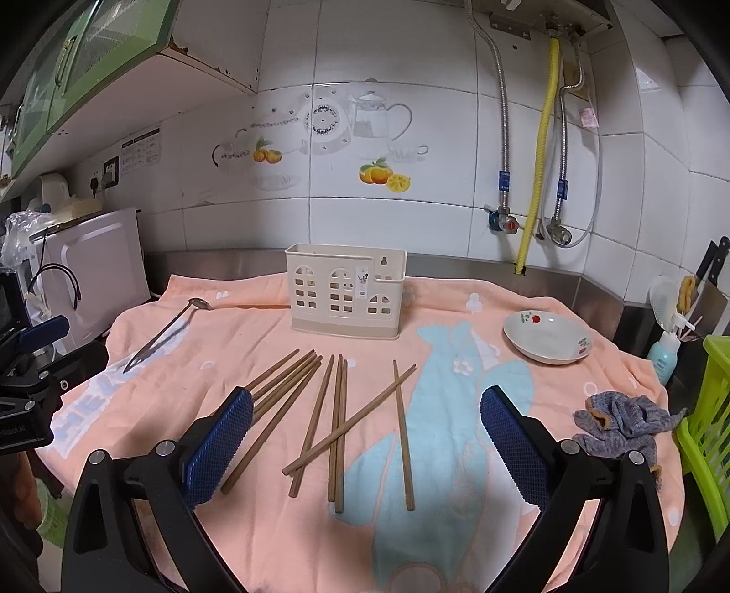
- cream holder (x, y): [345, 292]
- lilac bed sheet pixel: not in frame
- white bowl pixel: [546, 339]
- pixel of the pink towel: [273, 524]
